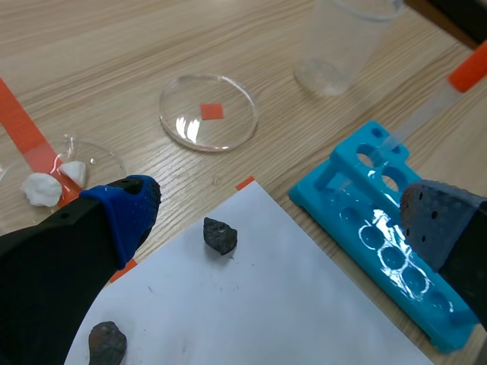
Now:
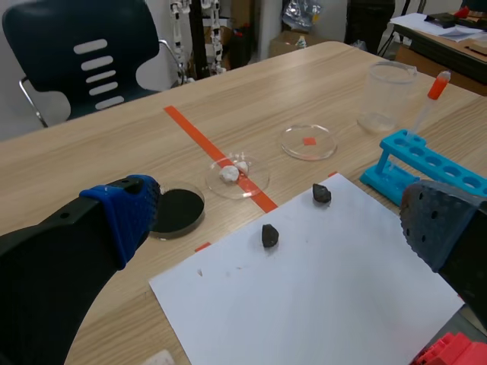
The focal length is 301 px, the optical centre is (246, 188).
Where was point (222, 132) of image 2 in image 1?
[49, 83]
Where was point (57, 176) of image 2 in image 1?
out of view
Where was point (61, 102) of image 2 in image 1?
out of view
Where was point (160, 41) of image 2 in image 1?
out of view
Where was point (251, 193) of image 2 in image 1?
hidden
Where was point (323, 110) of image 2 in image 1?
[243, 47]
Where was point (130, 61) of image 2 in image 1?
out of view
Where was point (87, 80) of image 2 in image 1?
out of view
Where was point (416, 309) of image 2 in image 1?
out of view
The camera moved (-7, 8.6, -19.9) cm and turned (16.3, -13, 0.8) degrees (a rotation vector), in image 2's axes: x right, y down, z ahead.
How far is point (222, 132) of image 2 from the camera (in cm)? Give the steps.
Same point in image 1: (49, 83)
Lens distortion: small
With the camera's turn undone = (49, 83) rotated by (-16.3, 13, -0.8) degrees = (142, 181)
Parallax in x = 142 − 222 = -80 px
Pixels from centre = 142 − 246 = -104 px
Depth = (focal length × move right − pixels from centre × move ahead) ÷ parallax = (301 × (-7) − (-104) × (-19.9)) ÷ (-80) = (-2107 − 2069.6) ÷ (-80) = -4176.6 ÷ (-80) = 52.2 cm
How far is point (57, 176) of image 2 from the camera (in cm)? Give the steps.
Same point in image 1: out of view, so can't triangulate
Depth by eye ≈ 43.7 cm
